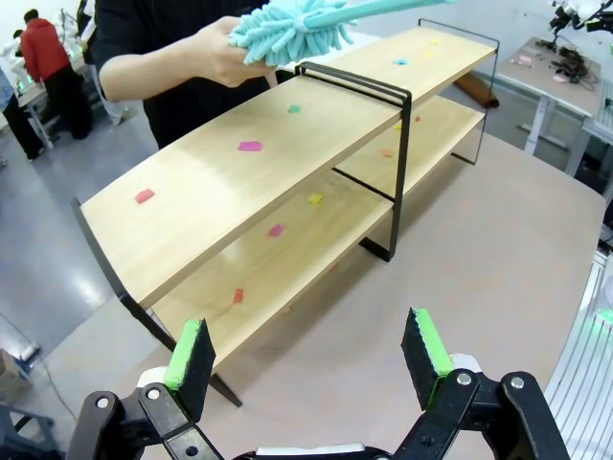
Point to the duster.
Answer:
(287, 29)

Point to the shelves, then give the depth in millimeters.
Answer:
(239, 168), 372 millimeters

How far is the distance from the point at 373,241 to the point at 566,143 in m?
2.639

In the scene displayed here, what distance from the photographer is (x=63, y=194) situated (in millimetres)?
2201

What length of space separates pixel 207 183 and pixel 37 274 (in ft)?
6.834

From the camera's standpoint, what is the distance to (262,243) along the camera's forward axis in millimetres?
536

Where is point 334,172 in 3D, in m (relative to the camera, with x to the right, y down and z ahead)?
(0.051, -0.117, 0.633)

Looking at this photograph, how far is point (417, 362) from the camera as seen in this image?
0.388ft

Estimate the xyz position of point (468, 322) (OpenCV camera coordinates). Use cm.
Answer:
(29.5, 15.9, 57.7)

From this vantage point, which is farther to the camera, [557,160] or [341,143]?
[557,160]

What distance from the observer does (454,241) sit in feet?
2.301

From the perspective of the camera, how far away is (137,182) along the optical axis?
37.8 centimetres

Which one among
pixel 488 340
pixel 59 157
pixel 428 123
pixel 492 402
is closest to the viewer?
pixel 492 402

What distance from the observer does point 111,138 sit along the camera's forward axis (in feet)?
8.745

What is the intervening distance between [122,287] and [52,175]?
302.2 cm

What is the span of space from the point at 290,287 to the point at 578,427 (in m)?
0.703

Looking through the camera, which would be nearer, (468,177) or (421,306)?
(421,306)

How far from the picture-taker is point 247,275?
0.498 m

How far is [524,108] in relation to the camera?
2614mm
